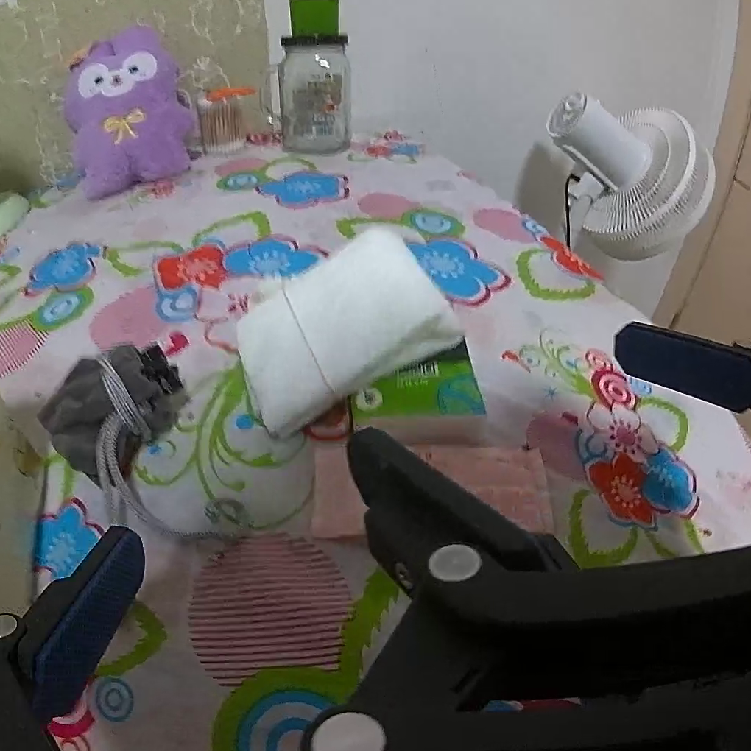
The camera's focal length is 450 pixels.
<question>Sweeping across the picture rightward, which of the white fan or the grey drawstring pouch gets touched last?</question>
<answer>The white fan.</answer>
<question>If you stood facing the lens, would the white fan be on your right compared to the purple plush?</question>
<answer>No.</answer>
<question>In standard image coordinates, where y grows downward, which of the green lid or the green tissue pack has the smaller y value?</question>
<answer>The green lid.</answer>
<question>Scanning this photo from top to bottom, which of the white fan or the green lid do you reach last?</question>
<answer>The white fan.</answer>
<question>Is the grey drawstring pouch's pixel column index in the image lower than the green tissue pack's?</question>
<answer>Yes.</answer>
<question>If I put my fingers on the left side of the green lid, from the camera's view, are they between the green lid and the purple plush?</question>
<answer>Yes.</answer>
